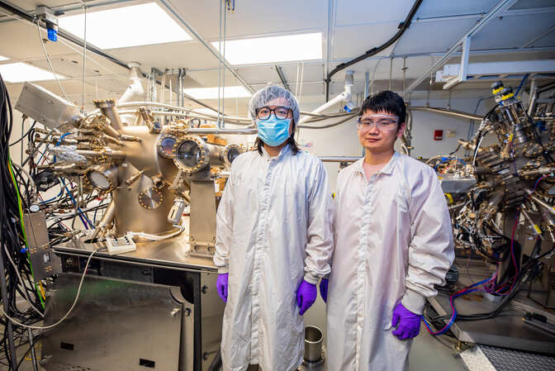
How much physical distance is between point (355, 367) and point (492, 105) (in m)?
4.85

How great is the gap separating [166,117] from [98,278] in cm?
208

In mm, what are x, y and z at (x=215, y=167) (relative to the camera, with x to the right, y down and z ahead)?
(-432, -126, 1494)

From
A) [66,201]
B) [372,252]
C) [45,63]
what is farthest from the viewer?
[45,63]

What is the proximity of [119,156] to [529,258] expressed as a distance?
325 centimetres

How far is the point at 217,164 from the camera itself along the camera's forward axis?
1471mm

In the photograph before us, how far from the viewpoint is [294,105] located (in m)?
1.09

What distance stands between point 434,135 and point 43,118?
5068 millimetres

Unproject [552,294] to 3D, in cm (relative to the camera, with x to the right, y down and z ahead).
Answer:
(223, 88, 175)

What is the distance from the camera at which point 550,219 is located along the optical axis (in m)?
1.50

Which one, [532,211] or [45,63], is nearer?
[532,211]

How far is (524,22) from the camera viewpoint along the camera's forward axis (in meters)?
1.70

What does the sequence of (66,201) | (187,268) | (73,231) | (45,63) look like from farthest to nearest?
(45,63) → (66,201) → (73,231) → (187,268)

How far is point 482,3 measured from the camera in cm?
150

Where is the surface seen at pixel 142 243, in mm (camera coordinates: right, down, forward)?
(-938, 402, 1500)

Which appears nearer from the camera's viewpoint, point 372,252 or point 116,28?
point 372,252

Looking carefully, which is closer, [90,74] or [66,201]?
[66,201]

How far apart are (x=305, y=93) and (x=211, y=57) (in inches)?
72.3

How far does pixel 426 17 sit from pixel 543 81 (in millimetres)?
2517

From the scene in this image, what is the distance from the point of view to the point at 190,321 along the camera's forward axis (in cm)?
119

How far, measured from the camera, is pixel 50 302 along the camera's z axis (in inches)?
52.1

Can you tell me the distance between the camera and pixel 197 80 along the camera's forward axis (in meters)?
2.90

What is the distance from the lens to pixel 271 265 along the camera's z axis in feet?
3.13
